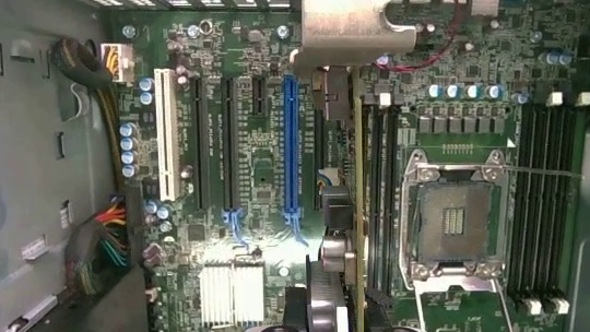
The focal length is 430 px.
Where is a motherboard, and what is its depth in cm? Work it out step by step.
Pixel: (237, 139)
Edges: (122, 155), (577, 173)
Apparent size = √((577 − 122)² + (173 − 155)²) = 455 px
True size ≈ 31.4 cm
Depth = focal length × true size / apparent size = 430 × 31.4 / 455 = 29.7 cm
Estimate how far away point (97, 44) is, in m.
0.273
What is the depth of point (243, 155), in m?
0.294
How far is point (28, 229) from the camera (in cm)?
20.5
